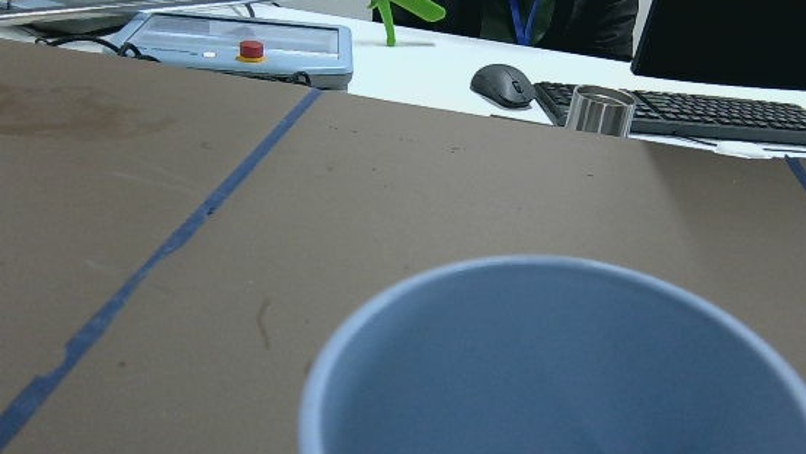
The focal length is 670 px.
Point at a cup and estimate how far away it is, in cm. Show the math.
Location: (603, 111)
Opposite edges: (571, 105), (633, 116)
Apparent size = √((633 - 571)² + (116 - 105)²) = 63 px
Real size ≈ 5.5 cm
Depth = focal length × real size / apparent size = 670 × 5.5 / 63 = 58.5 cm
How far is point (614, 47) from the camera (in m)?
1.438
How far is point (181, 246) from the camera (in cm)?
33.6
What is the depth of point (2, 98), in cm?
46.1
